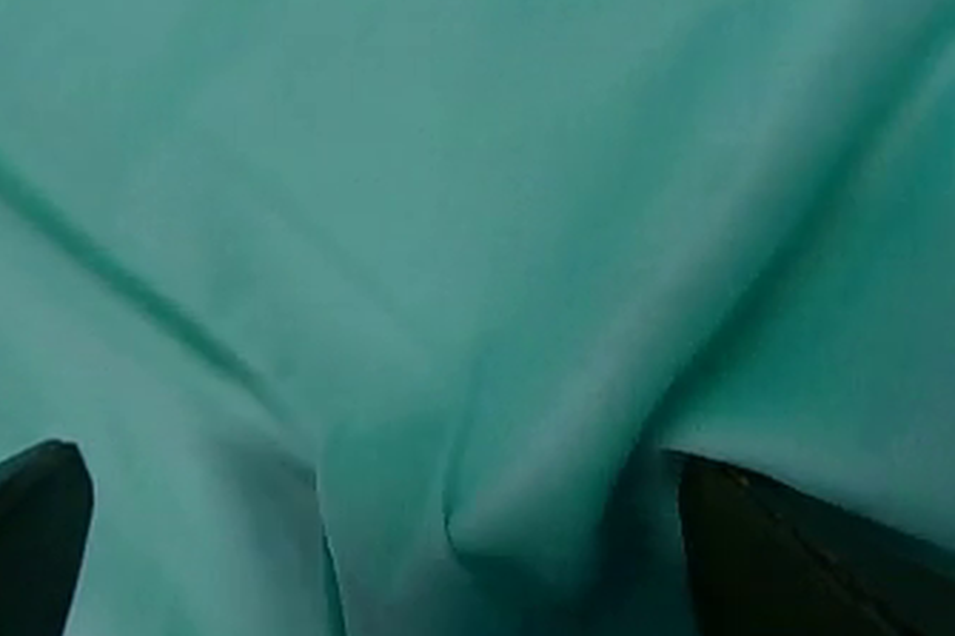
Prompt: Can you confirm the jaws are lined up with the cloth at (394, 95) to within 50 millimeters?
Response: yes

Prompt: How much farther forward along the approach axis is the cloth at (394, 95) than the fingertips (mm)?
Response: about 44 millimeters

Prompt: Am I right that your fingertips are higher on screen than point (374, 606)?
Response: yes

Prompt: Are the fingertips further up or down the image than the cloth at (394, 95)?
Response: down

